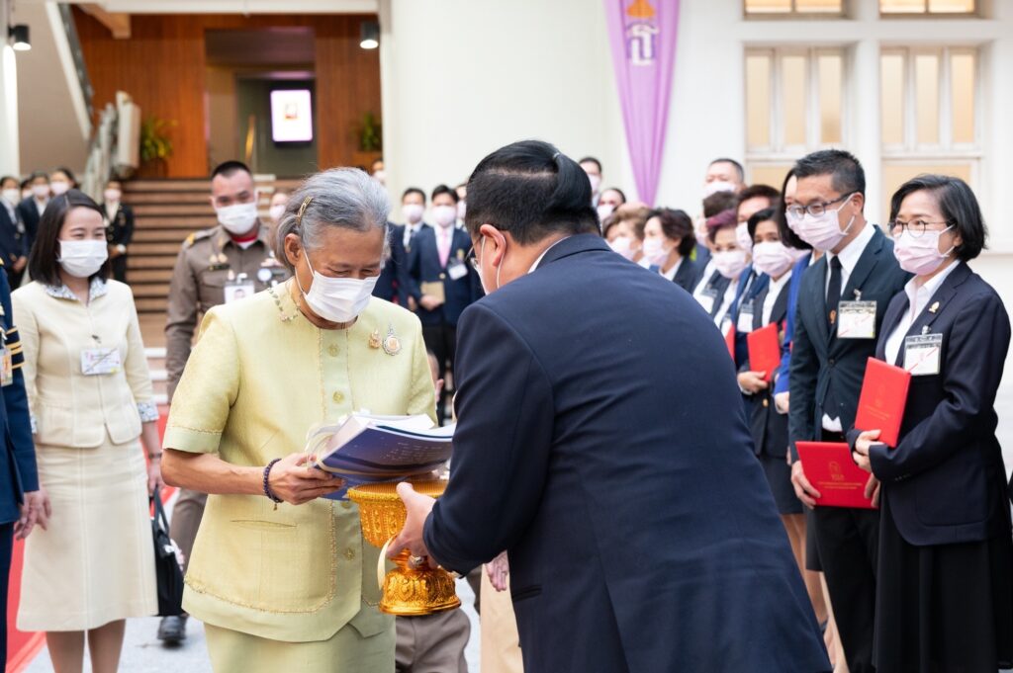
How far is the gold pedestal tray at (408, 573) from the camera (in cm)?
222.9
